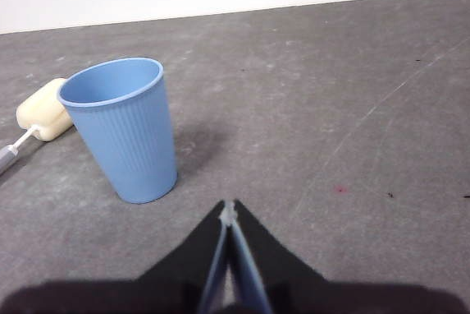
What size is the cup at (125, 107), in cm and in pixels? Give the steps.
Actual size: about 11.8 cm
Opposite edges: (99, 64), (173, 185)
Size in pixels = sqrt((173 - 99)^2 + (185 - 64)^2) = 142 px
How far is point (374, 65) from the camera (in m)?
0.461
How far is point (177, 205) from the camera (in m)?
0.313
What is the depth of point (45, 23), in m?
0.863
